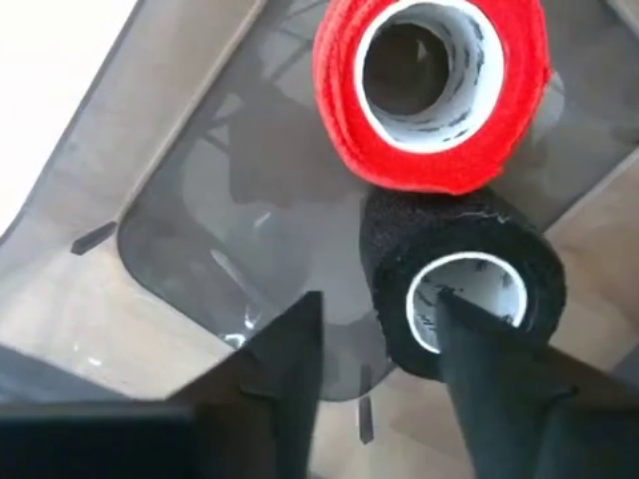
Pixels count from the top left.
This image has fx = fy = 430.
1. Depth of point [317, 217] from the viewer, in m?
0.160 metres
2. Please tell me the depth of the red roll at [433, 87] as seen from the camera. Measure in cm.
13.6 centimetres
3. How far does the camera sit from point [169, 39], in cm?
14.0 centimetres
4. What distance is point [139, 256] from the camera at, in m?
0.173 metres
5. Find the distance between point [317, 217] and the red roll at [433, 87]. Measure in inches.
2.4 inches
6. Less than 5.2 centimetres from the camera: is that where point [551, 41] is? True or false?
false
